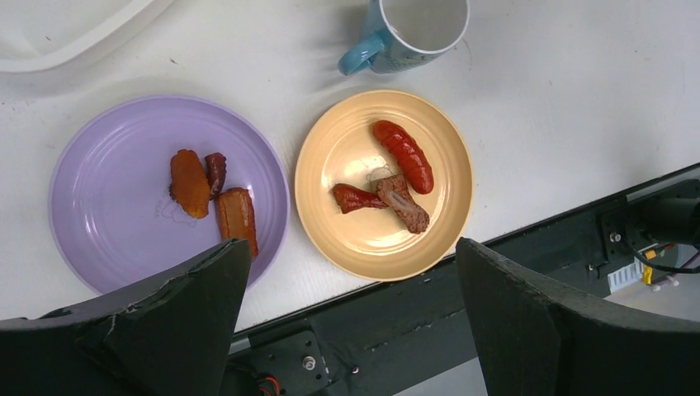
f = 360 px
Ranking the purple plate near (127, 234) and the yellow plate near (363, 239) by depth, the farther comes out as the yellow plate.
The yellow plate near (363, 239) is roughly 0.20 metres across.
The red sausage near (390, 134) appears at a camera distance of 0.37 metres.
